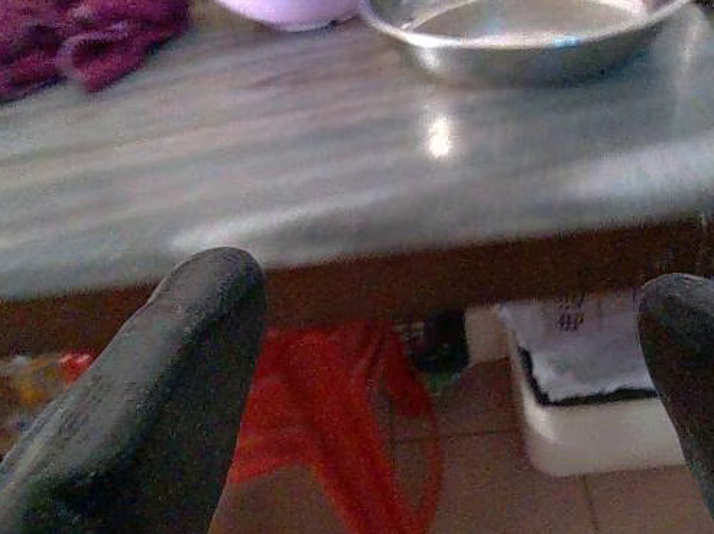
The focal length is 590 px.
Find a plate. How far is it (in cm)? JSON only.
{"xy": [536, 3], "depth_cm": 31.3}
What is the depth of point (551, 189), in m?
0.210
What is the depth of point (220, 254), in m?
0.094
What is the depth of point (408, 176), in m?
0.225
